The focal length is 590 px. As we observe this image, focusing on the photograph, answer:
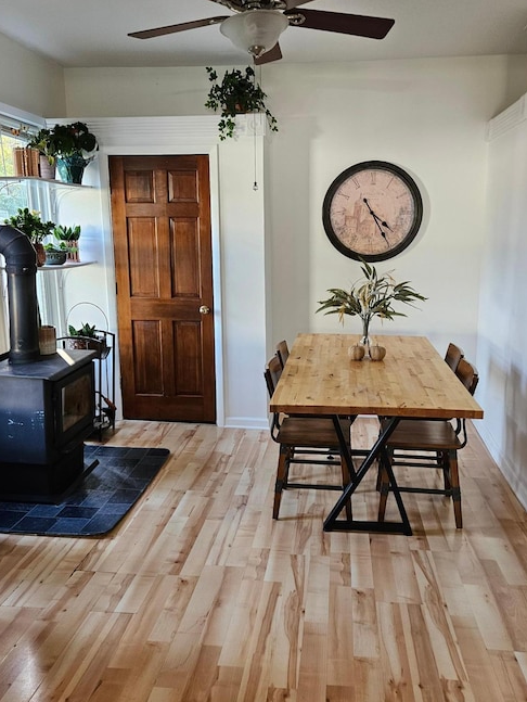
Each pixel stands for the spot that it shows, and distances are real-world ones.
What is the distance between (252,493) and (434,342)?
2066mm

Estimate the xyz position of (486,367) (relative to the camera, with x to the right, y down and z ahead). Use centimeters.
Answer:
(161, 12, 430)

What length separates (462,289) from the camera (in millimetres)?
4571

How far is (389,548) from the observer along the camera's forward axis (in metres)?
2.82

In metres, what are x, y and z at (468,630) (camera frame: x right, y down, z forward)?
(0.77, 1.05, 2.25)

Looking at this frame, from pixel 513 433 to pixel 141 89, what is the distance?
3.57m

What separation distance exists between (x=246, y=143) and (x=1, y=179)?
5.33 ft

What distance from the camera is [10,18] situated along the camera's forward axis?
3.32 metres

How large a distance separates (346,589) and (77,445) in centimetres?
179

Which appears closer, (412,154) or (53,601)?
(53,601)

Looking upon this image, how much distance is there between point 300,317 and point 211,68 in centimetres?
195

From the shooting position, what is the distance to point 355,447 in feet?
13.5

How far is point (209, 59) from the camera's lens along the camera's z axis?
4.18m

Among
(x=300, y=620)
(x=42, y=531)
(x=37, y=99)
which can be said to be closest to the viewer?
(x=300, y=620)

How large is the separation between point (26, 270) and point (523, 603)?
9.36ft

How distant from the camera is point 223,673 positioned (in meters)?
2.05

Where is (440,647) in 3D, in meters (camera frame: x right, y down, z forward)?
(0.64, 1.07, 2.17)

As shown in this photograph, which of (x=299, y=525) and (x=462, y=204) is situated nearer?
(x=299, y=525)

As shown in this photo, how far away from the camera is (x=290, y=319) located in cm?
478

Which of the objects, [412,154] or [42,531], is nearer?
[42,531]

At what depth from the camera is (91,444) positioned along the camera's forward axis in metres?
4.18

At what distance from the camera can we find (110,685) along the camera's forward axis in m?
2.00

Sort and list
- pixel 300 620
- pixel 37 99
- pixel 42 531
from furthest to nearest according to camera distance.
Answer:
pixel 37 99 → pixel 42 531 → pixel 300 620
